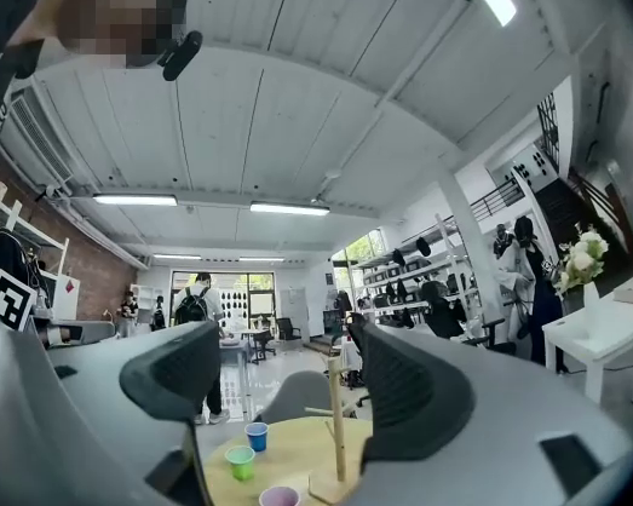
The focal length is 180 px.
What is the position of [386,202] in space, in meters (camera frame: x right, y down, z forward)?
(1.378, -0.948, 3.424)

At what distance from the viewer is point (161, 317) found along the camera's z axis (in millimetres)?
3746

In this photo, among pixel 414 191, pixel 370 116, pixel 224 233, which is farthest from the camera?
pixel 224 233

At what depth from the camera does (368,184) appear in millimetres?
2833

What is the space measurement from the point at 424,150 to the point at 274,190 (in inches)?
88.45

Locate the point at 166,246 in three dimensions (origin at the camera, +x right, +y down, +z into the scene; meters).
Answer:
(-3.497, -0.090, 3.452)

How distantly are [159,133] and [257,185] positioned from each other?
1.44m

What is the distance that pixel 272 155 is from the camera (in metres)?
1.96

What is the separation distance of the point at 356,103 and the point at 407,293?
2.46 metres

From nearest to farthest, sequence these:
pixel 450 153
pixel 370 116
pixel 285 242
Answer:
pixel 370 116 < pixel 450 153 < pixel 285 242

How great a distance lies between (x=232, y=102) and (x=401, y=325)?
148.26 inches

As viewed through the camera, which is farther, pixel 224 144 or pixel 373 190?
pixel 373 190

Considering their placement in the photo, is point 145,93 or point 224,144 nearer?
point 145,93

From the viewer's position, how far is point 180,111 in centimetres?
114.8

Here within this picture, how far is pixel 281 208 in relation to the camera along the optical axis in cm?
244.4

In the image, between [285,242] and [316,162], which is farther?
[285,242]

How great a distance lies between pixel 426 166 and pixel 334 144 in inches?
63.70

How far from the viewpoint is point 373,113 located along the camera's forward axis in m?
1.54

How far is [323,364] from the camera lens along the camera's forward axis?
12.042ft

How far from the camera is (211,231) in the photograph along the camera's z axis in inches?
139.51

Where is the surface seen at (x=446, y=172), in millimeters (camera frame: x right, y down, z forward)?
(1955, -1130, 2337)

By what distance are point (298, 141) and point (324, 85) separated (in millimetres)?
681

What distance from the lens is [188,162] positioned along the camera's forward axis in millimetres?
1754
